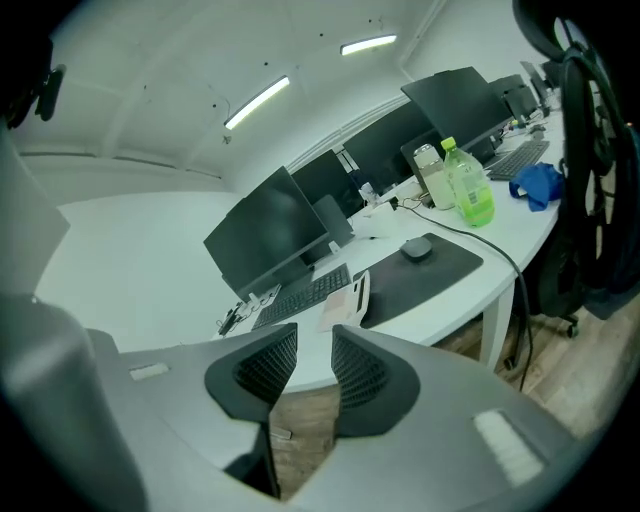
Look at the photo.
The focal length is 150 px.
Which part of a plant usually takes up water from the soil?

The roots

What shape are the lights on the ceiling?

The ceiling lights are long, narrow bars.

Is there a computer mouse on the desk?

Yes, a mouse is sitting on a dark mat.

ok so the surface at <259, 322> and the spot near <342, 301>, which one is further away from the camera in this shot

the surface at <259, 322>

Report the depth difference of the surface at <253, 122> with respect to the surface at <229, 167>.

-0.66 metres

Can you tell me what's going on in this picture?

A gripper is held in front of a white office desk with monitors, keyboards, a mouse on a dark mat and a bottle of green liquid.

